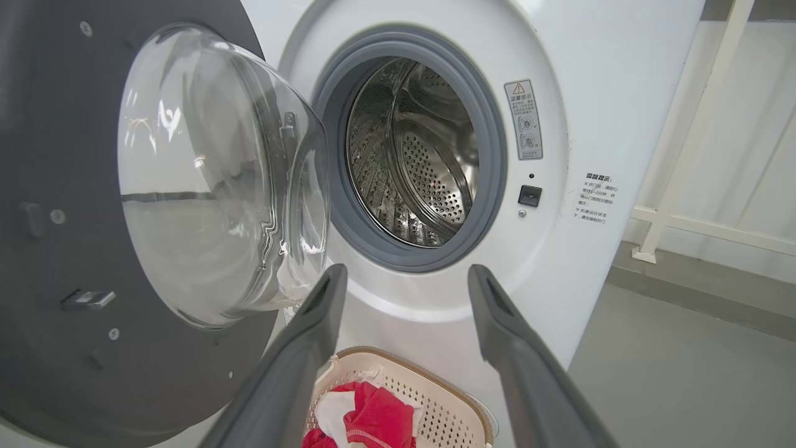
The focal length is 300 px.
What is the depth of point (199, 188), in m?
0.23
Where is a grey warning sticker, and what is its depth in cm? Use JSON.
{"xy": [525, 119], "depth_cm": 32.3}
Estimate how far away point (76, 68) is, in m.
0.15
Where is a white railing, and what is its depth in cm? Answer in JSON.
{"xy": [683, 155], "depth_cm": 92.2}
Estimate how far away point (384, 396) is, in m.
0.47
